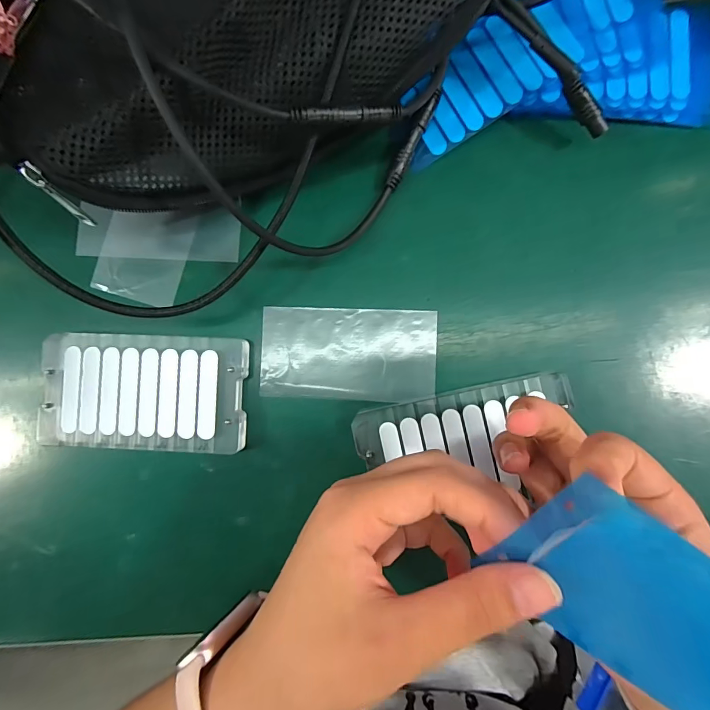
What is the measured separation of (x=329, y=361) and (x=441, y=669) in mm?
242

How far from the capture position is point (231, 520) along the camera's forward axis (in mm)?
238

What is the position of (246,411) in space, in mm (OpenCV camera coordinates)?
(-67, 35, 243)

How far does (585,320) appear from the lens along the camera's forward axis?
23.5 cm

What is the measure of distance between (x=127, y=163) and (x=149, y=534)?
209 millimetres

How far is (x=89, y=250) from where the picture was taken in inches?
9.86

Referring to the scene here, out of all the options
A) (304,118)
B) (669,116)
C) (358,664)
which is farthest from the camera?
(669,116)

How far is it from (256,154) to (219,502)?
201mm

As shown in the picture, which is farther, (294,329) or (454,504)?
(294,329)

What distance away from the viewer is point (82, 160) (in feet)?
0.600

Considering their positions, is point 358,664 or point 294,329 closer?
point 358,664

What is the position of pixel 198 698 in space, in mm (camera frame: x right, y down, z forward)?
(-61, 135, 155)

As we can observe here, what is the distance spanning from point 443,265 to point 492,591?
16.8 cm

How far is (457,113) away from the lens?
0.235 meters

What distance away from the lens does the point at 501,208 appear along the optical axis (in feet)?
0.772

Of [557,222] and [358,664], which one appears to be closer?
[358,664]

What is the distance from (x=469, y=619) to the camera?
0.127m

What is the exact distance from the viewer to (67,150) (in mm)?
179

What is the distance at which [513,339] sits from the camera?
236 millimetres

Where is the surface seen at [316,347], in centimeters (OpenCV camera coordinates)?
(-2.4, -0.5, 24.2)

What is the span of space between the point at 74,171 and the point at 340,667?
0.235 m

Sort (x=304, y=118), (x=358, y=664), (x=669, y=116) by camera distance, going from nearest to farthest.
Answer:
(x=358, y=664) < (x=304, y=118) < (x=669, y=116)

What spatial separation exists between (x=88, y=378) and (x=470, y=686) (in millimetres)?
331
